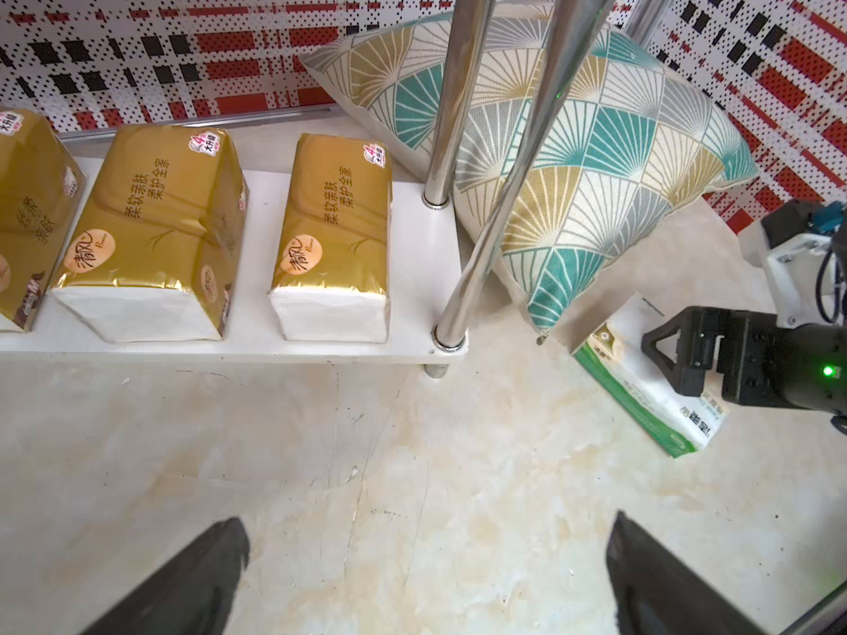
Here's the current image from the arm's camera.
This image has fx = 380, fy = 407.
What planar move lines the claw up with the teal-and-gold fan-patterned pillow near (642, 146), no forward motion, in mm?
Right 215 millimetres, up 65 millimetres.

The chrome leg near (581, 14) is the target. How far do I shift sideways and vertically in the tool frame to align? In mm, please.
Right 54 millimetres, up 117 millimetres.

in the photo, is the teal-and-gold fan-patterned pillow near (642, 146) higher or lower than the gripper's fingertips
Higher.

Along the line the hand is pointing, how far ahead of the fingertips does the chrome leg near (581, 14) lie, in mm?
92 millimetres.

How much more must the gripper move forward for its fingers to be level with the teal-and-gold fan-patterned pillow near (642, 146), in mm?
337 millimetres.

